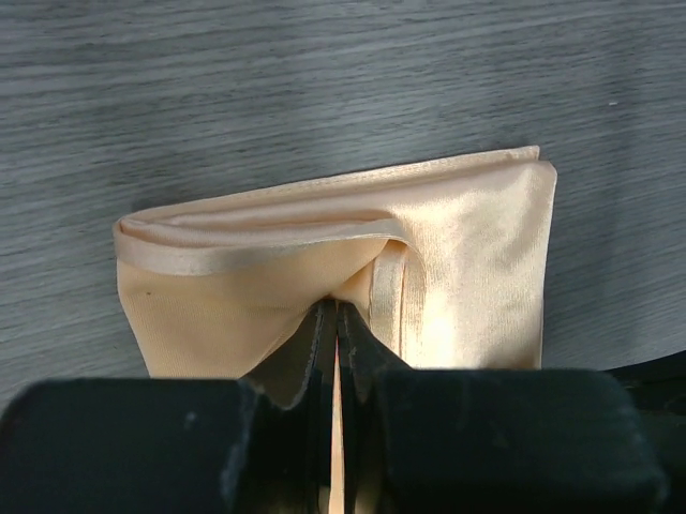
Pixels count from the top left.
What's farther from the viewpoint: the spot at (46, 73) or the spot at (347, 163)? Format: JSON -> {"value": "spot at (347, 163)"}
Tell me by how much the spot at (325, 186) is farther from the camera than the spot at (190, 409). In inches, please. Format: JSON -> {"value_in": 4.4}
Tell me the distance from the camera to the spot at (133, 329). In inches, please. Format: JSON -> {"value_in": 5.4}
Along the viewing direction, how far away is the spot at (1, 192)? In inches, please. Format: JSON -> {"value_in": 4.6}
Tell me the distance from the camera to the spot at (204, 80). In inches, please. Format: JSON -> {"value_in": 4.9}
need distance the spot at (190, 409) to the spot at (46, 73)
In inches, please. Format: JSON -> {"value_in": 4.8}
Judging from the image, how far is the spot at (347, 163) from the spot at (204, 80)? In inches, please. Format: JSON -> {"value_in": 2.0}
